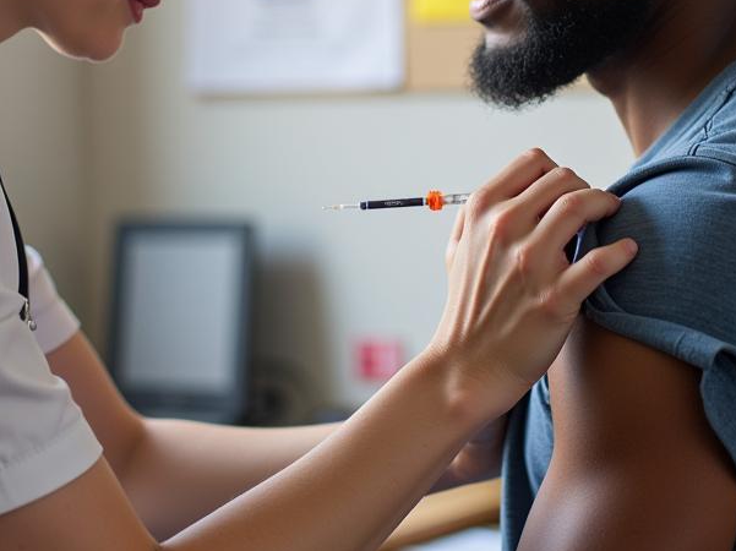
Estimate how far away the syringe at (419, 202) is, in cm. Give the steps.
Endpoints: (332, 205), (462, 204)
Actual size ≈ 10.7 cm
Apparent size = sqrt((462 - 332)^2 + (205 - 204)^2) = 130 px
Focal length ≈ 1480 px
Distance from the camera = focal length * actual size / apparent size = 1480 * 10.7 / 130 = 121.8 cm
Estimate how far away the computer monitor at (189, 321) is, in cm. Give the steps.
Endpoints: (180, 218), (180, 418)
Actual size ≈ 35.3 cm
Apparent size = 418 - 218 = 200 px
Distance from the camera = focal length * actual size / apparent size = 1480 * 35.3 / 200 = 261.2 cm
